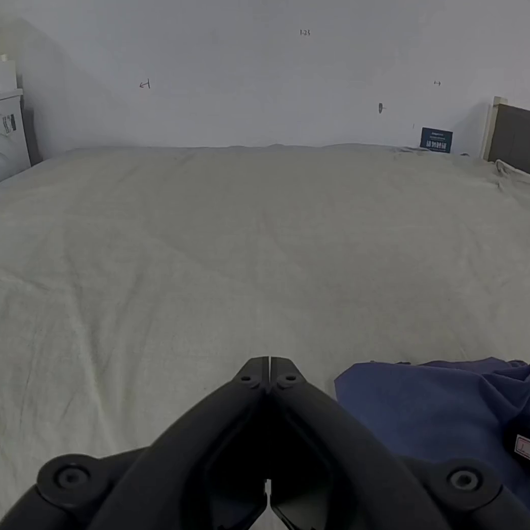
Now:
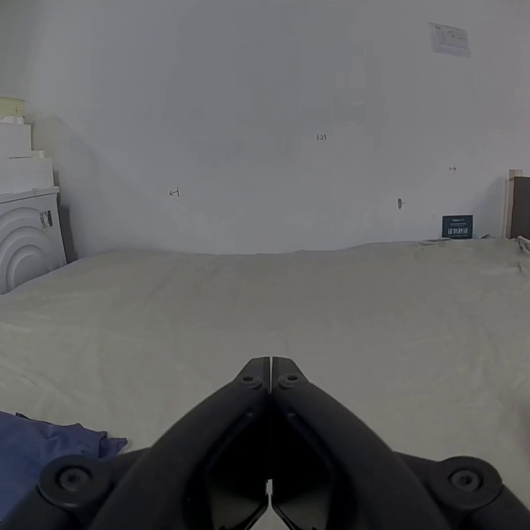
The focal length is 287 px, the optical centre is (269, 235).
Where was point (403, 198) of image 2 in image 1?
[384, 103]
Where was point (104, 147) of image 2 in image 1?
[70, 43]
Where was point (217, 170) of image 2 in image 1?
[192, 60]
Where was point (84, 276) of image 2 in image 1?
[49, 173]
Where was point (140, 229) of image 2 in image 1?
[107, 125]
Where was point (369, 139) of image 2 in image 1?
[355, 40]
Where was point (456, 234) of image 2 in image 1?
[435, 147]
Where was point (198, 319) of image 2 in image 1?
[170, 199]
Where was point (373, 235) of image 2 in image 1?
[350, 136]
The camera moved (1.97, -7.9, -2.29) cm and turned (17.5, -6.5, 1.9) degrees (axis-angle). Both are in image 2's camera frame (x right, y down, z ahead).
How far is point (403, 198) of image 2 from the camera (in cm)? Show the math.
In image 1: (384, 103)
Lens distortion: too large to triangulate
Estimated depth ≈ 115.7 cm
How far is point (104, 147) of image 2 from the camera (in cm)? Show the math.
In image 1: (70, 43)
Lens distortion: too large to triangulate
Estimated depth ≈ 119.3 cm
